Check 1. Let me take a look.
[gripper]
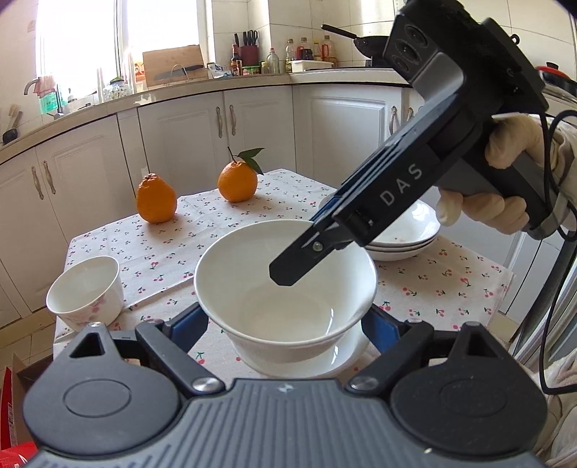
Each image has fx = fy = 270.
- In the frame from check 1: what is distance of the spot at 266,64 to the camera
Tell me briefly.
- Close to 130.6 cm.
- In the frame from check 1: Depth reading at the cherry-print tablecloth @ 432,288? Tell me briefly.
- Maybe 28.9 cm.
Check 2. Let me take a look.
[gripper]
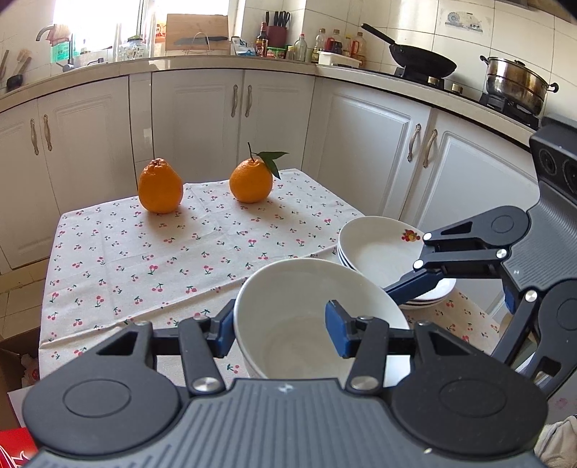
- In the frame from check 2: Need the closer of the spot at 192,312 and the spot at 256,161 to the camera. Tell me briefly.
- That's the spot at 192,312.
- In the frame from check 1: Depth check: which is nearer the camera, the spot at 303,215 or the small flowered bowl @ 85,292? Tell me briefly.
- The small flowered bowl @ 85,292, it seems.
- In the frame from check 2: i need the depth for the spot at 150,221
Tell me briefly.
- 41.1 cm or so.
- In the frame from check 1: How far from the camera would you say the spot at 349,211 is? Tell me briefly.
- Approximately 10.3 cm.
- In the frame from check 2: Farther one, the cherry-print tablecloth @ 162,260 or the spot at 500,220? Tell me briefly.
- My answer is the cherry-print tablecloth @ 162,260.
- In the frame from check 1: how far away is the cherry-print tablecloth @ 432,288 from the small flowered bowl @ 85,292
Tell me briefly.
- I'd say 44.1 cm.
